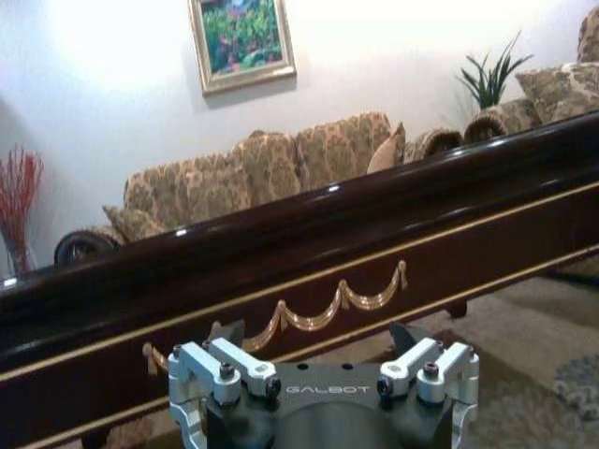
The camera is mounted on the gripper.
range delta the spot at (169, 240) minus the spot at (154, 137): -1.97 m.
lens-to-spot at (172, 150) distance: 2.46 m.
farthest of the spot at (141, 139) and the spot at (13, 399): The spot at (141, 139).
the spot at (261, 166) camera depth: 2.26 m.
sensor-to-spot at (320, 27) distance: 2.61 m.
